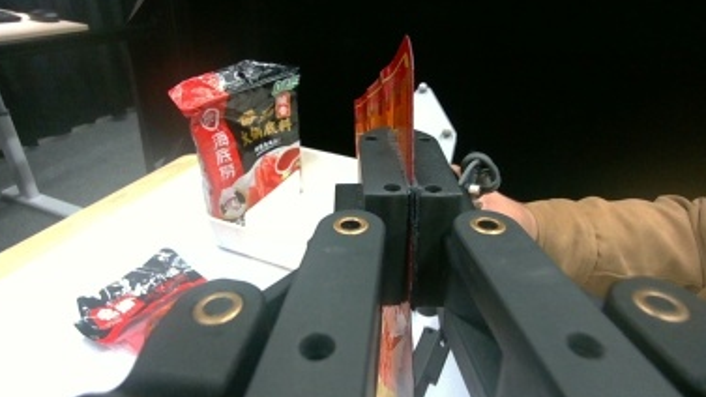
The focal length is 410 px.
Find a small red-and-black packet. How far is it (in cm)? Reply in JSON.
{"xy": [122, 313], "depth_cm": 39.0}
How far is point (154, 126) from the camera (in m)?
1.491
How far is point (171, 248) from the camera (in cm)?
45.0
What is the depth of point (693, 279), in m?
0.365
